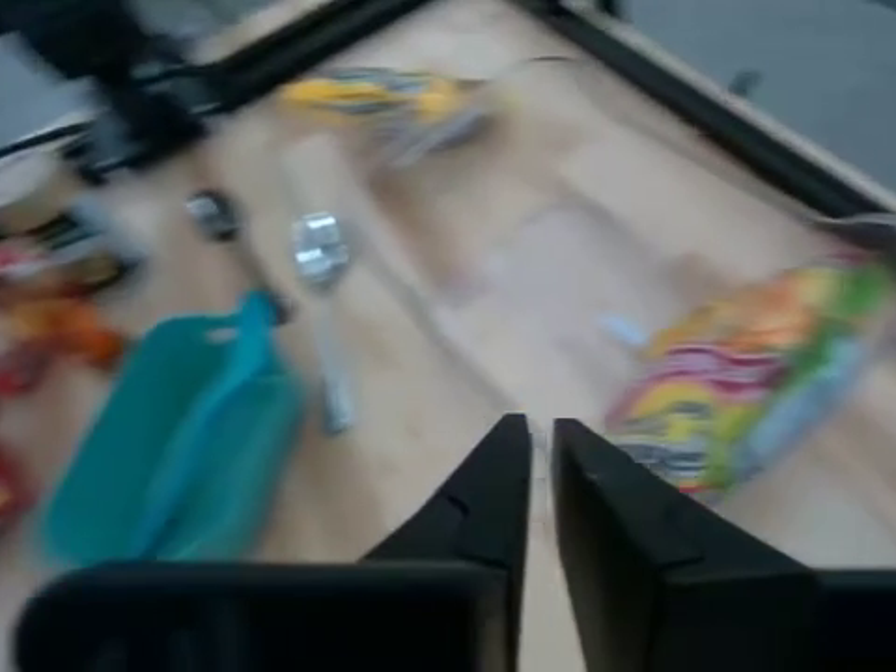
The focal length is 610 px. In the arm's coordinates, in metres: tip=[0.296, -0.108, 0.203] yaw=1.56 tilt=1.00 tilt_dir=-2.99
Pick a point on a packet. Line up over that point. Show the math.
Packet: at (753, 366)
Going straight down, the gripper lands at: (619, 641)
Error right in the image: about 0.064 m
Error up in the image: about 0.073 m
Image right, in the arm's axes = (cos(yaw), sin(yaw)) = (cos(1.56), sin(1.56)) = (0.011, 1.000)
Image up, in the arm's axes = (-sin(yaw), cos(yaw)) = (-1.000, 0.011)
Move = error right * image right + error up * image up = 0.064 * (0.011, 1.000) + 0.073 * (-1.000, 0.011) = (-0.072, 0.065) m
Goal = tip + move = (0.296, -0.108) + (-0.072, 0.065) = (0.224, -0.043) m
Length of the move = sqrt((-0.072)^2 + 0.065^2) = 0.097 m
Lined up before the move (within 0.02 m)? 0.097 >= 0.02, so no
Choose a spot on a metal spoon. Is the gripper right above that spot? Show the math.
Metal spoon: at (322, 249)
Going straight down, the gripper lands at: (619, 641)
Error right in the image: about -0.185 m
Error up in the image: about 0.267 m
Image right, in the arm's axes = (cos(yaw), sin(yaw)) = (cos(1.56), sin(1.56)) = (0.011, 1.000)
Image up, in the arm's axes = (-sin(yaw), cos(yaw)) = (-1.000, 0.011)
Move = error right * image right + error up * image up = -0.185 * (0.011, 1.000) + 0.267 * (-1.000, 0.011) = (-0.269, -0.182) m
Goal = tip + move = (0.296, -0.108) + (-0.269, -0.182) = (0.027, -0.290) m
Length of the move = sqrt((-0.269)^2 + (-0.182)^2) = 0.325 m
Lined up (within 0.02 m)? 0.325 >= 0.02, so no
